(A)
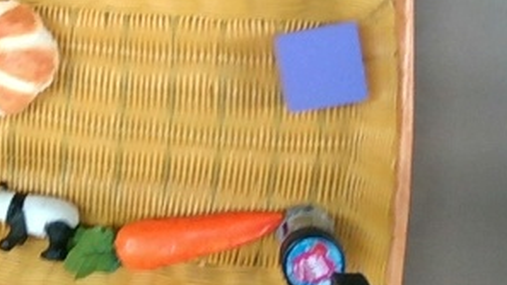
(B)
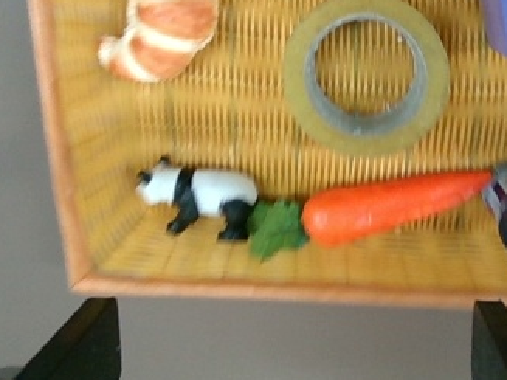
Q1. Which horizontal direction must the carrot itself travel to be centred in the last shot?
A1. left

